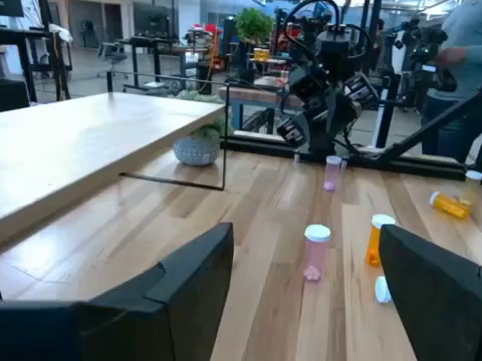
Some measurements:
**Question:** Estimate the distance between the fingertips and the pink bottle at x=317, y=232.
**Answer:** about 242 mm

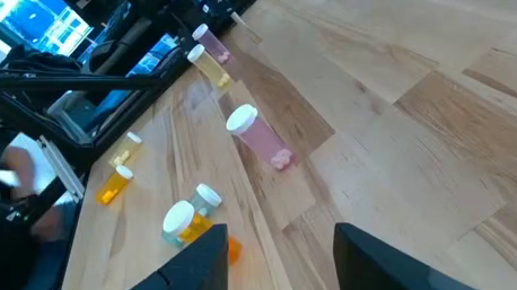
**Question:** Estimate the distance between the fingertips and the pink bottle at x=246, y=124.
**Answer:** about 185 mm

